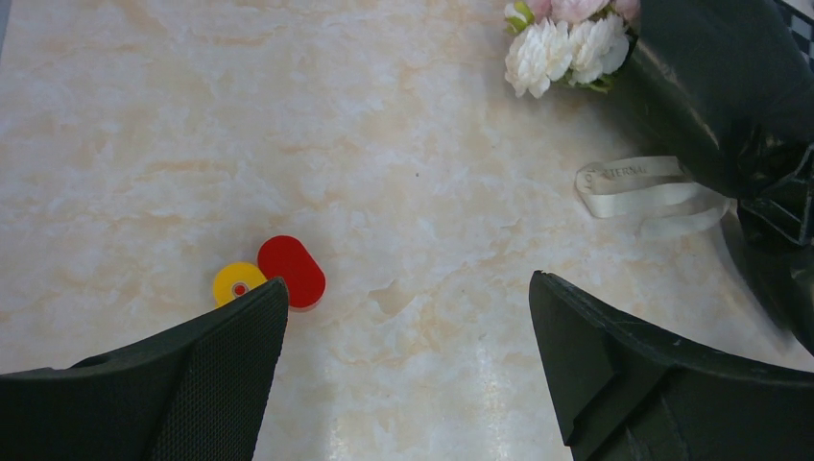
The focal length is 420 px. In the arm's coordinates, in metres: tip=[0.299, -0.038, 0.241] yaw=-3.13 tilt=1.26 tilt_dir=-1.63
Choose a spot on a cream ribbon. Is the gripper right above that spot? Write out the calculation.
Cream ribbon: pixel (623, 187)
Going straight down, the gripper lands at: (356, 348)
Gap right in the picture ≈ 0.297 m
Gap up in the picture ≈ 0.188 m
Picture right, in the arm's axes = (cos(yaw), sin(yaw)) = (cos(-3.13), sin(-3.13)) = (-1.000, -0.012)
Picture up, in the arm's axes = (-sin(yaw), cos(yaw)) = (0.012, -1.000)
Move = gap right × picture right + gap up × picture up = 0.297 × (-1.000, -0.012) + 0.188 × (0.012, -1.000) = (-0.295, -0.192) m
Target = tip + move = (0.299, -0.038) + (-0.295, -0.192) = (0.004, -0.230) m
Length of the move = √((-0.295)² + (-0.192)²) = 0.352 m
Lined up (within 0.02 m)? 0.352 ≥ 0.02, so no
